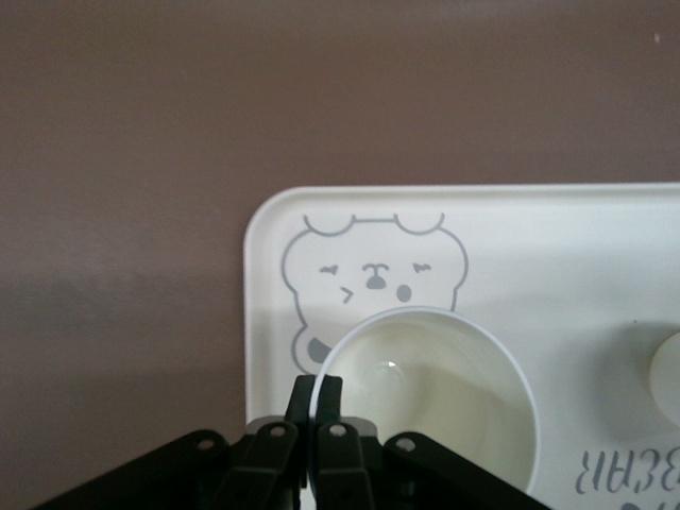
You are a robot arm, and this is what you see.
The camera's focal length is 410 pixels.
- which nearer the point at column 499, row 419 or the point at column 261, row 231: point at column 499, row 419
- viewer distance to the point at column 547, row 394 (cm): 23
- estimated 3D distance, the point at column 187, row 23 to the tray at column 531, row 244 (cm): 23
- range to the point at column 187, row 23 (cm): 23
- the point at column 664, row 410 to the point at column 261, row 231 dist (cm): 24
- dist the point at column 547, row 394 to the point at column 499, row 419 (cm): 7
